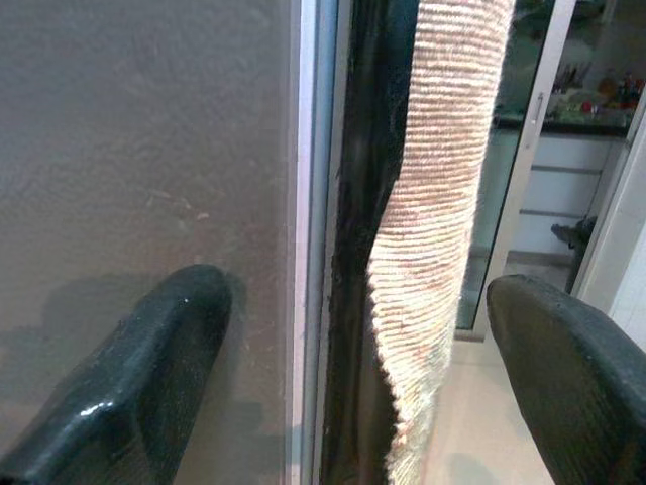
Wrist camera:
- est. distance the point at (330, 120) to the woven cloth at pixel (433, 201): 2.8 centimeters.
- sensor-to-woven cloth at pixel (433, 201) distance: 8.7 centimeters.
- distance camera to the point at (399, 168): 8.2 centimeters.
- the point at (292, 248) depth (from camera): 10.0 centimeters.
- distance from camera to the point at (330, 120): 8.6 centimeters.
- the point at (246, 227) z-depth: 9.9 centimeters.
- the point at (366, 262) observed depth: 9.0 centimeters.
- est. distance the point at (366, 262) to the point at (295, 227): 1.9 centimeters.
